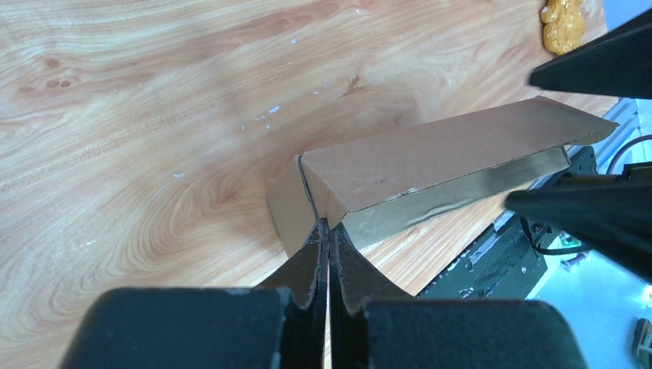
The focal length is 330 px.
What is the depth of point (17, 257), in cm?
17.0
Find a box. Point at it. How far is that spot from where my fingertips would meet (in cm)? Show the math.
Where the fingertips would meet: pixel (328, 226), depth ≈ 14.9 cm
Box: pixel (384, 181), depth ≈ 14.1 cm
Forward = object depth - fingertip depth = 14.1 - 14.9 = -0.8 cm
Right of the fingertips ≈ 2.3 cm
Down from the fingertips ≈ -2.0 cm
Total distance = √(forward² + right² + down²) = √((-0.8)² + 2.3² + (-2.0)²) = 3.2 cm
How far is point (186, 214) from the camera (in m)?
0.21
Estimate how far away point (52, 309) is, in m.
0.18
